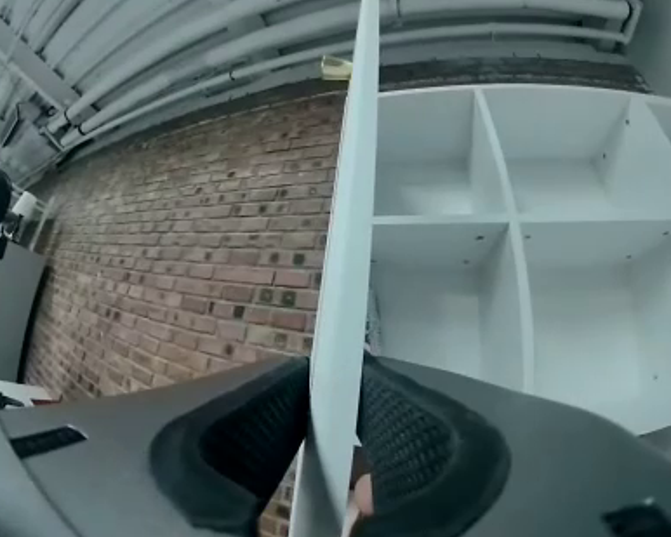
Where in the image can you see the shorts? not in this picture
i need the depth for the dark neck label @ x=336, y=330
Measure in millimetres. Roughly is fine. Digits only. no dark neck label visible
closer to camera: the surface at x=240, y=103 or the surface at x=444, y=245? surface at x=444, y=245
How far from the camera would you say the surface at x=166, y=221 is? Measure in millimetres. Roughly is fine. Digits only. 1023
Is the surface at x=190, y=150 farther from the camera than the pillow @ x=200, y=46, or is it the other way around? pillow not found
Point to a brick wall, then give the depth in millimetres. x=185, y=254, 920 millimetres
